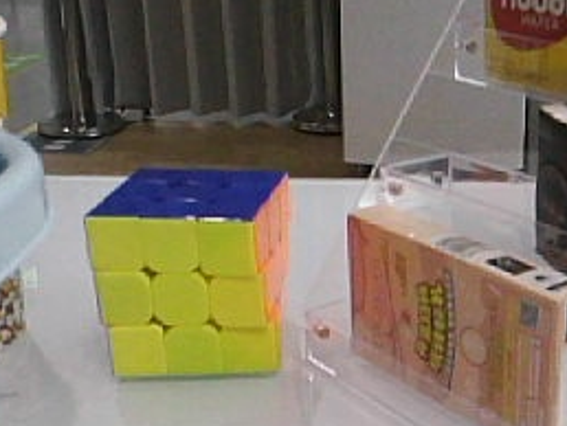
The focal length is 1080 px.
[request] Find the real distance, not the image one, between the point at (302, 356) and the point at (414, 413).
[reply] approx. 9.1cm
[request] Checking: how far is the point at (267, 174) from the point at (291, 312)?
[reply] approx. 9.2cm
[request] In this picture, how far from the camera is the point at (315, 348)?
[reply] approx. 59.6cm
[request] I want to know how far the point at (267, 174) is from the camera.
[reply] approx. 62.6cm
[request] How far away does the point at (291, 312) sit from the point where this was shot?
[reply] approx. 66.3cm
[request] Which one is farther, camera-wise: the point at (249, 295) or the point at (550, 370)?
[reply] the point at (249, 295)
